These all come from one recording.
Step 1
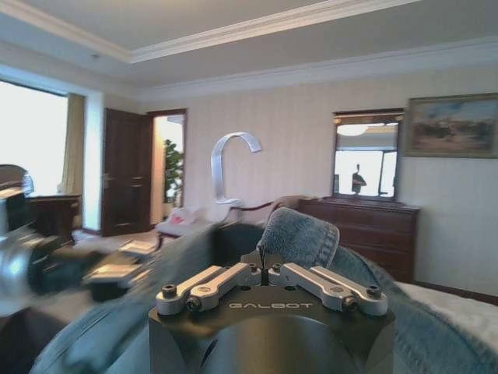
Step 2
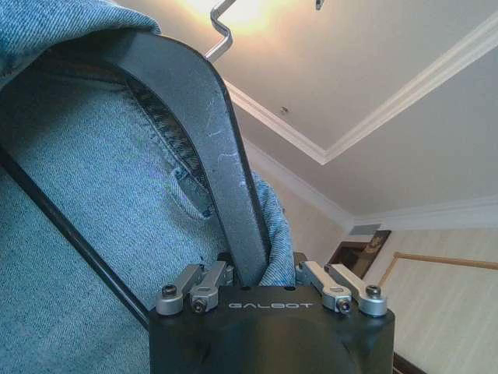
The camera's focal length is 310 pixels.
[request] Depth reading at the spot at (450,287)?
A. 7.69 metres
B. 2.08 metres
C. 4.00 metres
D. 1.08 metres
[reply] B.
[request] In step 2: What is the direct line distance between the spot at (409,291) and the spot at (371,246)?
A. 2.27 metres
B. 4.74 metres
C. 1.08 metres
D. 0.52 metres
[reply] C.
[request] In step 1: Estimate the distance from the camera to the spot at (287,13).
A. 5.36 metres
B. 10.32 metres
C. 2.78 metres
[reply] C.
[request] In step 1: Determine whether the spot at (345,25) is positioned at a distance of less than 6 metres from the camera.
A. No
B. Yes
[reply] B.
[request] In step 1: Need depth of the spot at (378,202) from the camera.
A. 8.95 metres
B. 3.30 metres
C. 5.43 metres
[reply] B.
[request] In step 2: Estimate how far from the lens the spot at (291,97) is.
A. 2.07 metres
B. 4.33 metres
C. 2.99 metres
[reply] C.
